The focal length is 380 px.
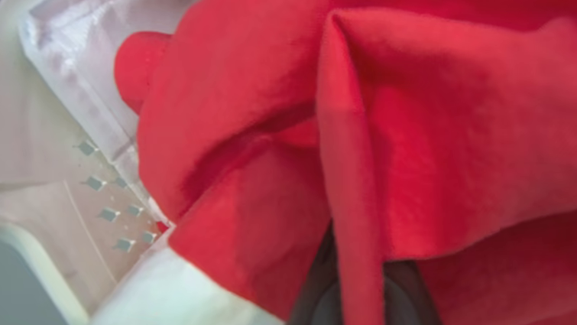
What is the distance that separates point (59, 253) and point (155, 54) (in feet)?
0.225

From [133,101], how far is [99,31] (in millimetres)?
23

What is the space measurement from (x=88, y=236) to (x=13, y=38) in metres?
0.064

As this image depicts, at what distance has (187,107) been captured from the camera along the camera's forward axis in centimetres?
10.8

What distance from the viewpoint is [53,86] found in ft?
0.428

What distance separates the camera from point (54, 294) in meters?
0.114

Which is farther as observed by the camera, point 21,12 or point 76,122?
point 76,122

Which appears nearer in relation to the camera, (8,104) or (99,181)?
(8,104)

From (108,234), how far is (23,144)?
0.040m

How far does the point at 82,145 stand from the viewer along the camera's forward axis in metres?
0.144

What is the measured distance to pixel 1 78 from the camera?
0.388 feet

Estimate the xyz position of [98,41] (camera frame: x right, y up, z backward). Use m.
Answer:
(-0.061, 0.039, -0.134)

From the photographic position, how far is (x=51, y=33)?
124mm

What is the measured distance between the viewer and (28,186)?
0.403 ft

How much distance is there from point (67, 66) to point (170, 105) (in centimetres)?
4.1

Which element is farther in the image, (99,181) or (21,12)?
(99,181)

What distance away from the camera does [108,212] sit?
0.491ft

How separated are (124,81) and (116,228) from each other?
0.055 meters

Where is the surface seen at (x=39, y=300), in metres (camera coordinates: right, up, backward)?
(-0.067, -0.038, -0.109)

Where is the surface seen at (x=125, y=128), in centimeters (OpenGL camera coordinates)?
(-6.1, 1.3, -15.4)

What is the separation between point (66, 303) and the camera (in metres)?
0.115
